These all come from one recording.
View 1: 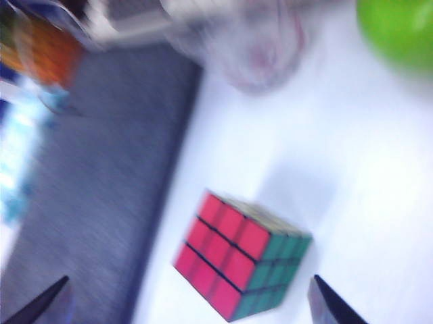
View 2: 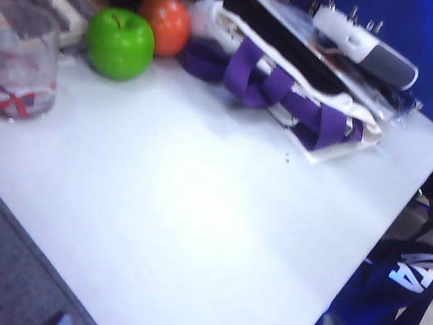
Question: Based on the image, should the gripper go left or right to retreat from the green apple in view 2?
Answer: right

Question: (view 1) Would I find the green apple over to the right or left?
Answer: right

